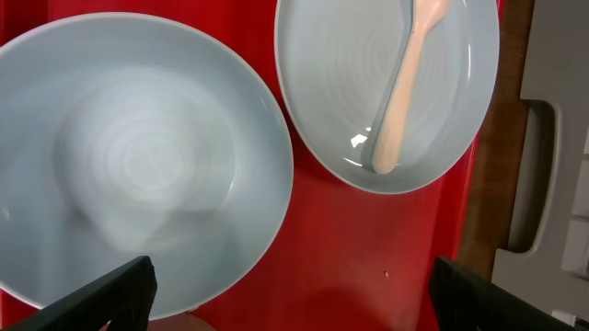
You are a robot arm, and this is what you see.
Need the left-right offset of the spoon at column 383, row 156 wrt the fingertips.
=> Looks like 6.3 centimeters to the right.
would 24 centimeters of forward travel leave the gripper short of the spoon at column 383, row 156
=> no
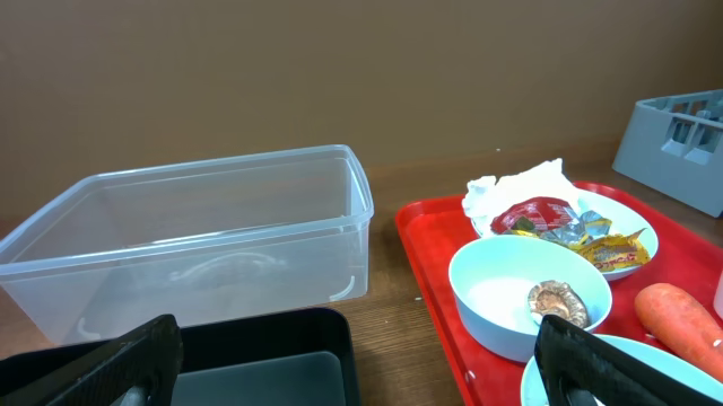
Need the left-right offset of the bowl at column 501, row 264 wrt the fingertips.
=> Looks like 13.5 centimeters to the right.
would 43 centimeters of forward travel leave the gripper short of the bowl at column 501, row 264
=> no
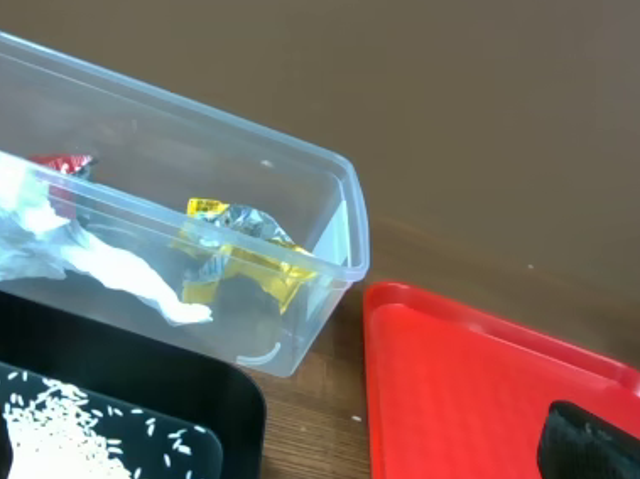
Need the left-right offset of the red tray at column 468, row 375 wrt the fingertips.
=> Looks like 14.7 centimeters to the right.
would 50 centimeters of forward travel leave the gripper short of the red tray at column 468, row 375
=> no
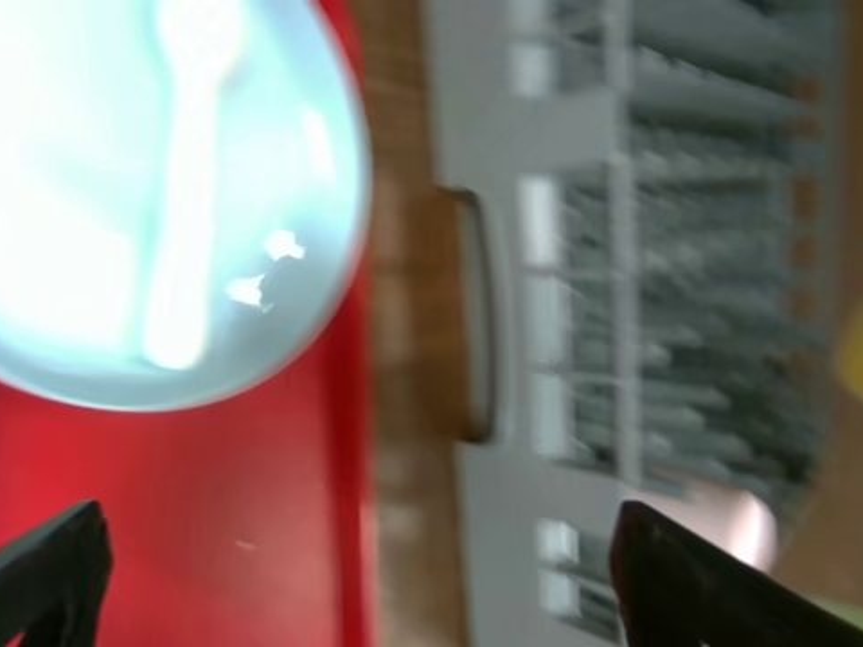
Need the left-right offset of the white spoon at column 182, row 315 wrt the fingertips.
=> Looks like 7.0 centimeters to the left.
would 30 centimeters of forward travel leave the gripper short of the white spoon at column 182, row 315
=> no
